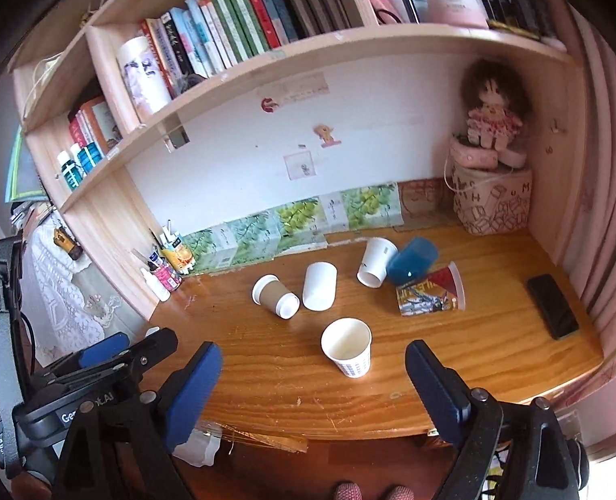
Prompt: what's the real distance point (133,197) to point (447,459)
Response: 153.2 centimetres.

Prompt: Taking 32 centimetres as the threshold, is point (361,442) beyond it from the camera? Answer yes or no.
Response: Yes.

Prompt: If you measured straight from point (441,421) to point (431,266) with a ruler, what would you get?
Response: 44.8 centimetres.

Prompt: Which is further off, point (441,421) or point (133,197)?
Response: Point (133,197).

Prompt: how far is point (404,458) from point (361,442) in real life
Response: 20.3 centimetres.

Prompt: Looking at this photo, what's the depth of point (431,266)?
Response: 46.3 centimetres.

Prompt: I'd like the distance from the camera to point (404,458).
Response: 67.8 centimetres.

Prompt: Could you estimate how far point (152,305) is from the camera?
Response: 69.6 centimetres.

